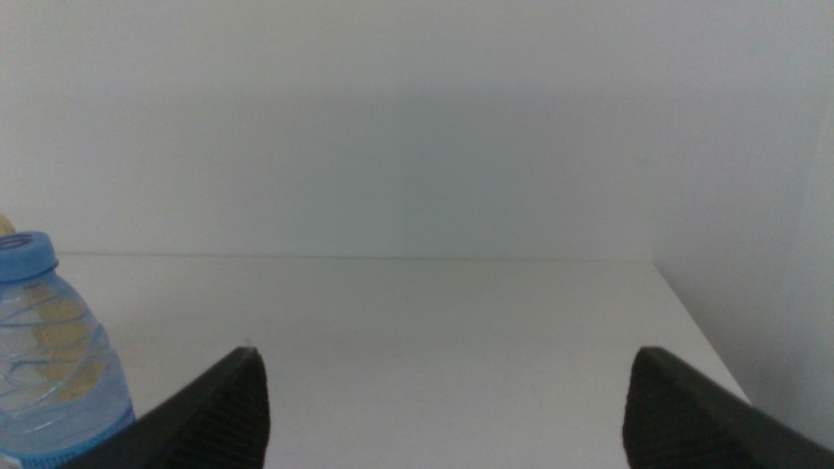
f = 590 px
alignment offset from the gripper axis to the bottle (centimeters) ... left 17.1 / down 9.7
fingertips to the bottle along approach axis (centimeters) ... 13.2
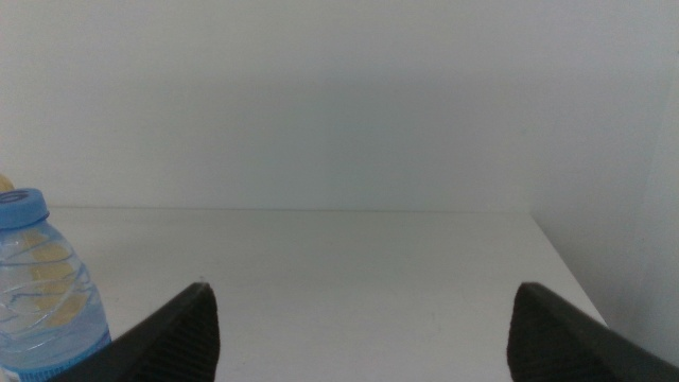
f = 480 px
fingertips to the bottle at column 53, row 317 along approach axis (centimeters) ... 13.2
